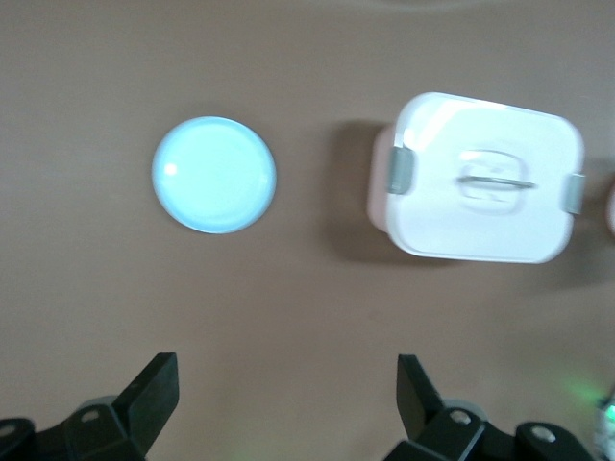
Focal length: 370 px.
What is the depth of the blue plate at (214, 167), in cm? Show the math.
True span ≈ 19.4 cm
Edge pixels: (152, 175), (275, 175)
Apparent span = 275 − 152 = 123 px
Distance from the camera = focal length × true span ÷ apparent span = 370 × 19.4 ÷ 123 = 58.4 cm
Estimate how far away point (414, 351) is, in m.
0.751
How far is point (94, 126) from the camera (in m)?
0.566
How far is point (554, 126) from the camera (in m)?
0.586
